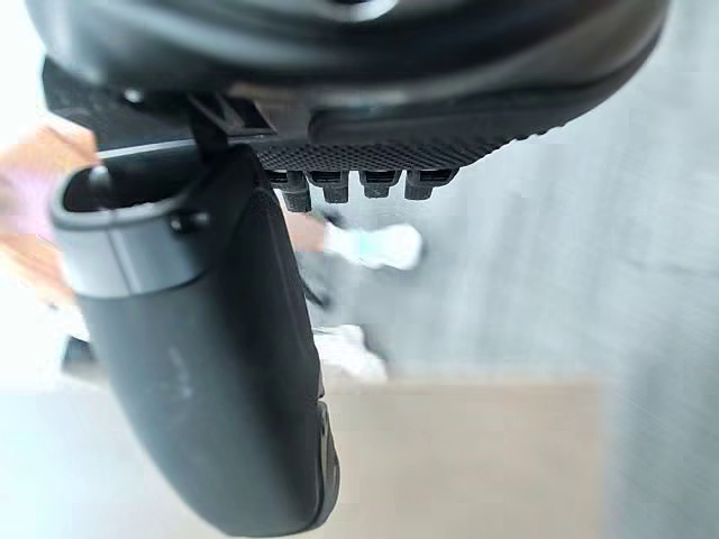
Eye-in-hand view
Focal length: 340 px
For this photo, is pixel (560, 354) or pixel (147, 438) closer to the camera?

pixel (147, 438)

Verify: pixel (420, 283) has smaller depth from the camera than pixel (173, 295). Write 1 for yes and 0 for no.

0

How far is it from pixel (560, 354) over to pixel (147, 438)? Say it as you would aloud.

seventy centimetres

How far back from the lens is pixel (291, 382)? Say it as you would aloud.

seven centimetres

How far is pixel (173, 295) away from pixel (420, 283)? Say it as you would aloud.

ninety centimetres

I want to know how far pixel (120, 91) is from the camera. Say it as you would aloud.

five centimetres

the depth at pixel (681, 254)? Say it as you would aloud.

fifty-one centimetres

